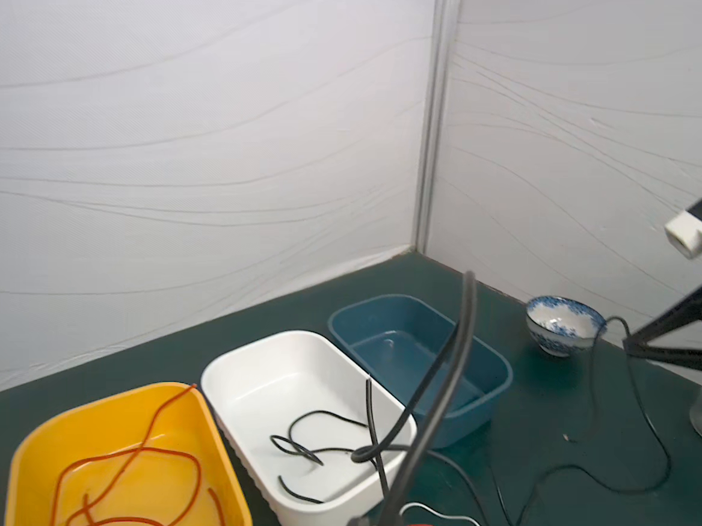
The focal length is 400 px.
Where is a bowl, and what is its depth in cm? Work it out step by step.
Pixel: (565, 318)
Opposite edges: (526, 311), (593, 341)
Apparent size = √((593 - 526)² + (341 - 311)²) = 73 px
Real size ≈ 11.2 cm
Distance = focal length · real size / apparent size = 400 · 11.2 / 73 = 61.4 cm
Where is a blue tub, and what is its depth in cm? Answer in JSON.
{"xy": [389, 330], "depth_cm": 65.9}
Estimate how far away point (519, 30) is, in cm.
70.5
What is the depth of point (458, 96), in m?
0.827
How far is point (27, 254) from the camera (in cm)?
50.0
